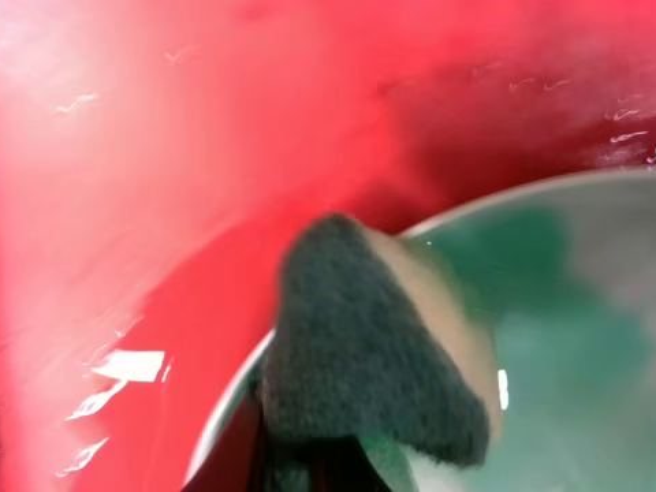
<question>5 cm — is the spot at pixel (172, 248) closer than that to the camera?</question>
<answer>No</answer>
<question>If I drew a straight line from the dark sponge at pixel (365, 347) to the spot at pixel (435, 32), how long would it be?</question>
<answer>The actual distance between the dark sponge at pixel (365, 347) and the spot at pixel (435, 32) is close to 66 mm.</answer>
